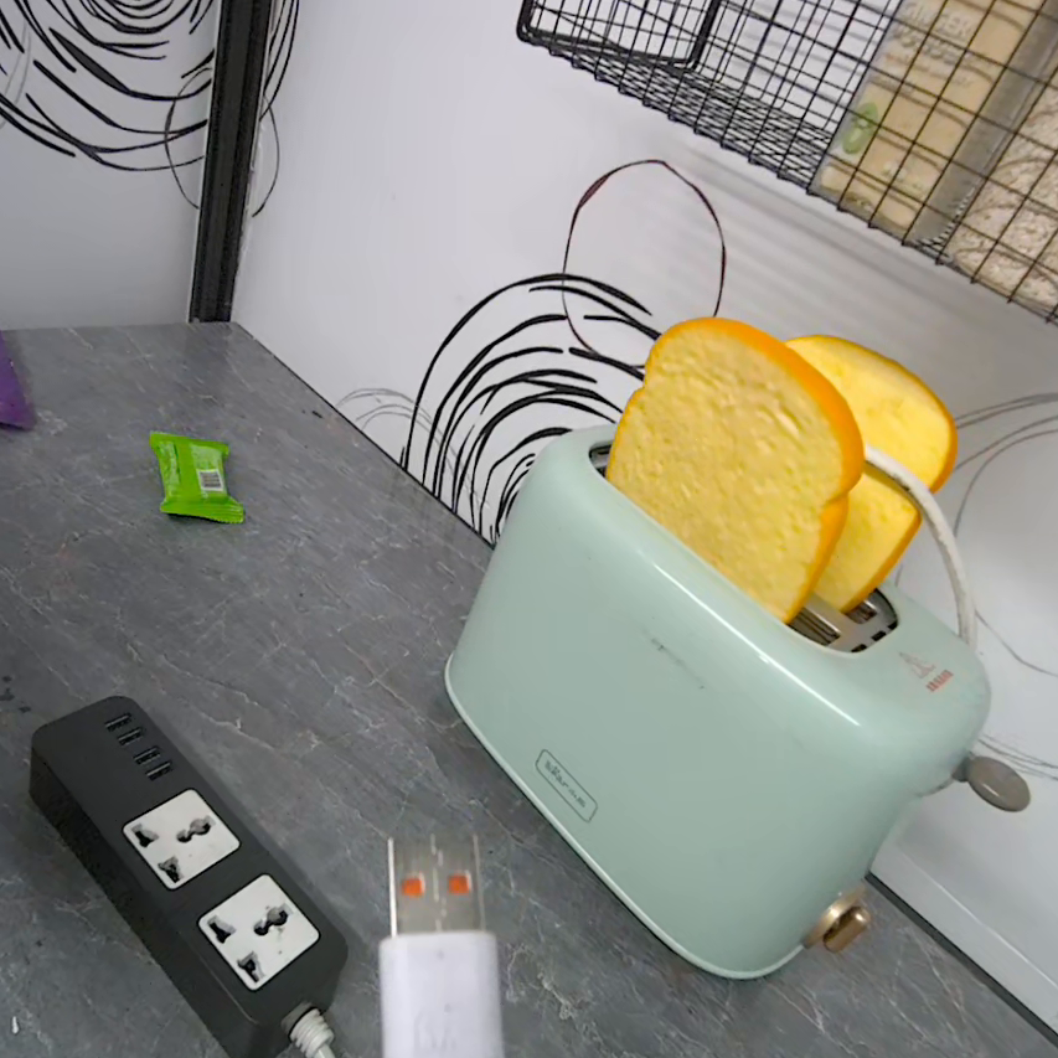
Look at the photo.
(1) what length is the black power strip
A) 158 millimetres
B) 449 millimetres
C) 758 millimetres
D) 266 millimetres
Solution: A
